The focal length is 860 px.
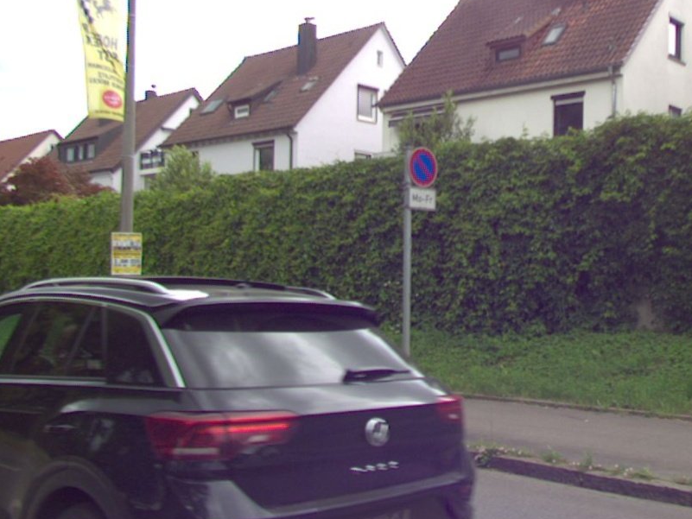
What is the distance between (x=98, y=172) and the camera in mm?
47756

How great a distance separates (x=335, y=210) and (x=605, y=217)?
583 cm

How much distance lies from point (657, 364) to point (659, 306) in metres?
0.81

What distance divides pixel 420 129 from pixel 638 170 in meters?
19.5

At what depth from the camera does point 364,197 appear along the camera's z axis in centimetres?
1572

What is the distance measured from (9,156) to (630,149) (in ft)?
196

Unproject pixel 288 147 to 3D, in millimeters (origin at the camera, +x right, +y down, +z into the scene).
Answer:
(-2208, -4494, 36048)

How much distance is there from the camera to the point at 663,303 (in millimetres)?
11479

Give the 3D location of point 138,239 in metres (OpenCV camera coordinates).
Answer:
(-4.20, -0.40, 18.55)

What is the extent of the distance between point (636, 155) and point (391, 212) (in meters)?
4.79

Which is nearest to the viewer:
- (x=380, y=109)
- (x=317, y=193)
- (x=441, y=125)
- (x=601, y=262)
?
(x=601, y=262)

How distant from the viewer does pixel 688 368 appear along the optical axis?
11.0 metres

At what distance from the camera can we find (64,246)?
2452cm

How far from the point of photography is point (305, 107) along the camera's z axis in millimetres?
36421

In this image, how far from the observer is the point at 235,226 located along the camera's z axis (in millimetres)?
18551

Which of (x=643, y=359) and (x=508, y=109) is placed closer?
(x=643, y=359)

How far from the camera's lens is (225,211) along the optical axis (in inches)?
746

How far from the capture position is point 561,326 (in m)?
12.5

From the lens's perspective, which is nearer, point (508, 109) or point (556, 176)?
point (556, 176)

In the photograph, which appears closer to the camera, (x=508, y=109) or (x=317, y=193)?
(x=317, y=193)

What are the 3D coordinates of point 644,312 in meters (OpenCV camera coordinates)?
(4.32, 0.74, 11.99)

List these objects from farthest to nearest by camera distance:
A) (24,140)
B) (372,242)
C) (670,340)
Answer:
(24,140) → (372,242) → (670,340)

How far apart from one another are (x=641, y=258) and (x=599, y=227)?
765 mm
